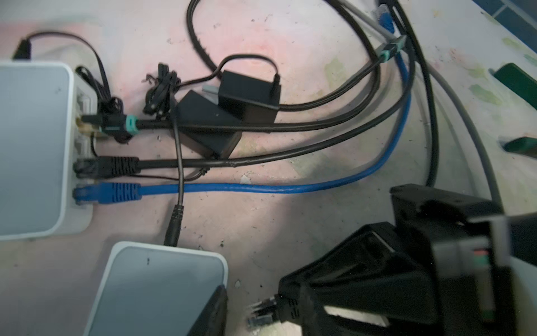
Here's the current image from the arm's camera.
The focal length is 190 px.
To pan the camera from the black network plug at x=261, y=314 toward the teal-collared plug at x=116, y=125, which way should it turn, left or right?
left

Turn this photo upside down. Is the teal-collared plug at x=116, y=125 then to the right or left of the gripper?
right

